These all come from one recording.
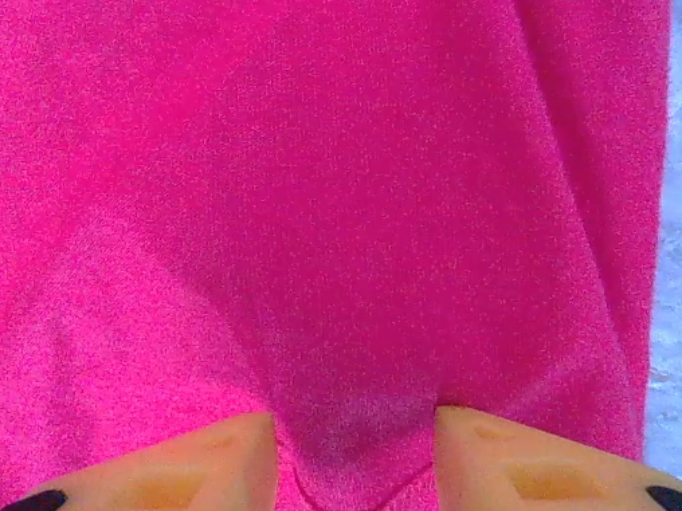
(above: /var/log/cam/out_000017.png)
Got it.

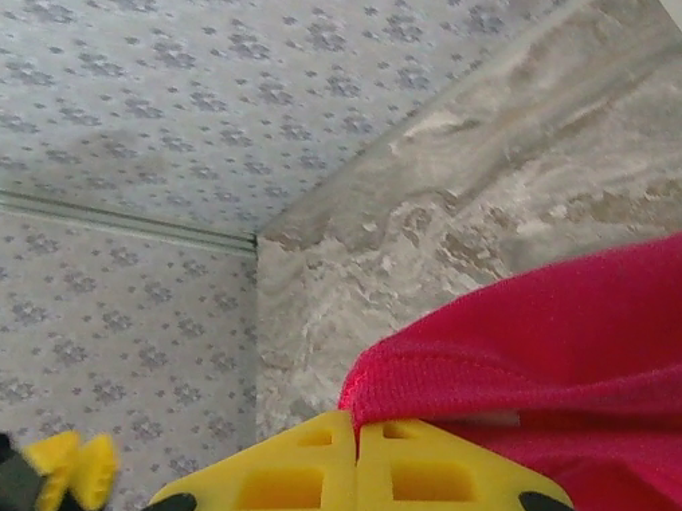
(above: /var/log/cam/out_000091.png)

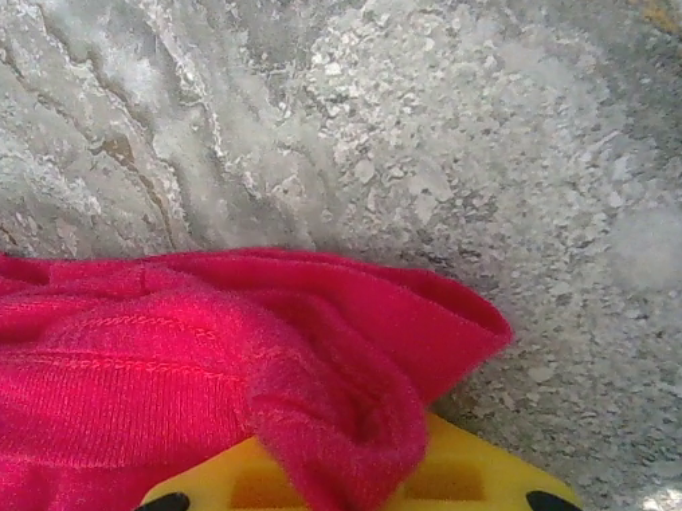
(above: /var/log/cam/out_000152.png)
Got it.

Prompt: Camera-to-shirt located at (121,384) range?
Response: 107 mm

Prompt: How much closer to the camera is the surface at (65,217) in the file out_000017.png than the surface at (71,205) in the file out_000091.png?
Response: 787 mm

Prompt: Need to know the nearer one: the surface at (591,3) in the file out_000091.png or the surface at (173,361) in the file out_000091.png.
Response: the surface at (591,3) in the file out_000091.png

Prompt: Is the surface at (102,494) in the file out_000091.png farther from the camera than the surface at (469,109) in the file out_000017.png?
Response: yes

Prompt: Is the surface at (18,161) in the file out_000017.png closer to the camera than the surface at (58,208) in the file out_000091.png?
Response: yes

